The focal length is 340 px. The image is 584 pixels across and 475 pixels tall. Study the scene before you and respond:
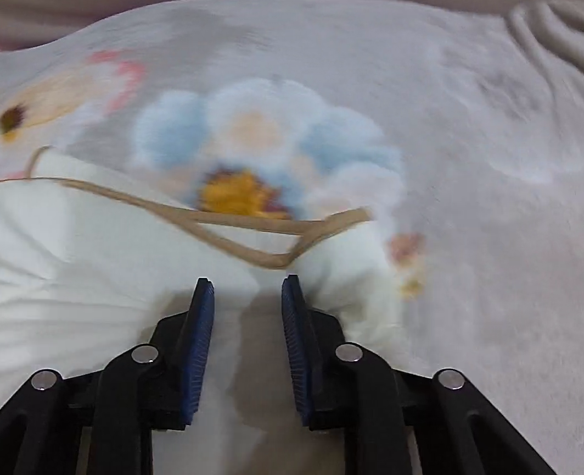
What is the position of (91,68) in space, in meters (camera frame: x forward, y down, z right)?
(0.227, -0.142, -0.168)

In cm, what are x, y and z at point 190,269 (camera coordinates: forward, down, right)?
(13.0, 1.3, -4.0)

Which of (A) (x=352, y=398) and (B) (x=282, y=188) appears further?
(B) (x=282, y=188)

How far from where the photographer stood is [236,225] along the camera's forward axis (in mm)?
135

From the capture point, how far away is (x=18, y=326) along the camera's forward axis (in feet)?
0.354

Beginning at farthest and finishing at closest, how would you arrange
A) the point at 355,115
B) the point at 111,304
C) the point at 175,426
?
the point at 355,115, the point at 111,304, the point at 175,426

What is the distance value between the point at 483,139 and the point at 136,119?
0.808 feet

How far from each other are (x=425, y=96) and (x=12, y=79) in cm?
41.9

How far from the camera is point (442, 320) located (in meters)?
0.154

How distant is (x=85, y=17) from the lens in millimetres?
288

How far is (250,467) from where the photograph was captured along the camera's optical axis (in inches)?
3.62

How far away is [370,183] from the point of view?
7.63 inches

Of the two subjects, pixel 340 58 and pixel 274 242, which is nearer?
pixel 274 242

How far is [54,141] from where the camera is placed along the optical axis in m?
0.195

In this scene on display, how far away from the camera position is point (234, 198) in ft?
0.606

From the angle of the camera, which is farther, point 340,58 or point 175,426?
point 340,58

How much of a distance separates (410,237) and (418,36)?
0.221 meters

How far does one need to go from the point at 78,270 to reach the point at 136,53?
0.674 ft

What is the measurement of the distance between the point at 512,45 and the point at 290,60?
25.4 centimetres

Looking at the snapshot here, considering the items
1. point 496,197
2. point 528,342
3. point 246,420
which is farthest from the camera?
point 496,197

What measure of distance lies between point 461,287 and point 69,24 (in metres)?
0.475

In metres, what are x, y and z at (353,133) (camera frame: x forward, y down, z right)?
(0.210, -0.066, 0.040)

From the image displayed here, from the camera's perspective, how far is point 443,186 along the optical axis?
19.3cm
